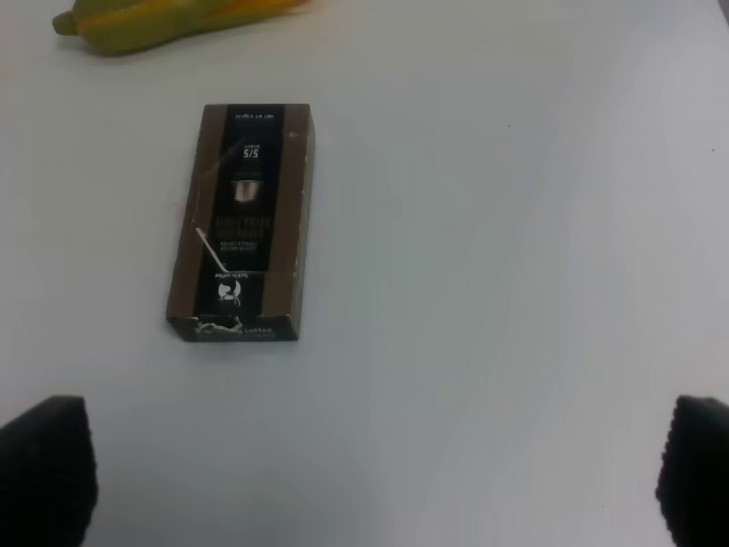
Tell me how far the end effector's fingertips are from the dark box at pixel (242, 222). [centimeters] approx 28.9 centimeters
